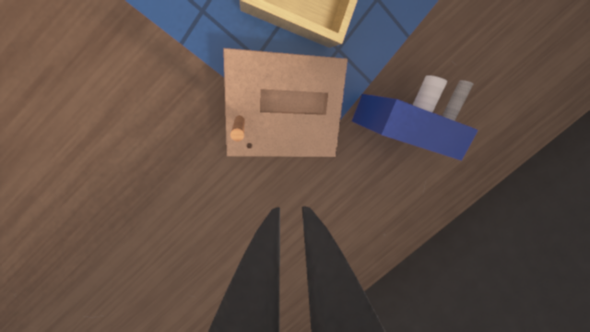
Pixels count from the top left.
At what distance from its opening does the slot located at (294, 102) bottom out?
about 0.9 cm
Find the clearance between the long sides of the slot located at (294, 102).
about 1.8 cm
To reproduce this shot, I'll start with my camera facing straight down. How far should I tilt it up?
about 23°
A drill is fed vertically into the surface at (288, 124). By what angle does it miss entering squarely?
about 0°
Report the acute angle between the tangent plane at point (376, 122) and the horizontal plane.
about 90°
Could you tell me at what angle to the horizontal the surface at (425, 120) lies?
about 0°
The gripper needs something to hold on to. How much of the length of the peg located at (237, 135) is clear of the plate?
about 5.3 cm
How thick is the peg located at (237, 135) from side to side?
about 0.8 cm
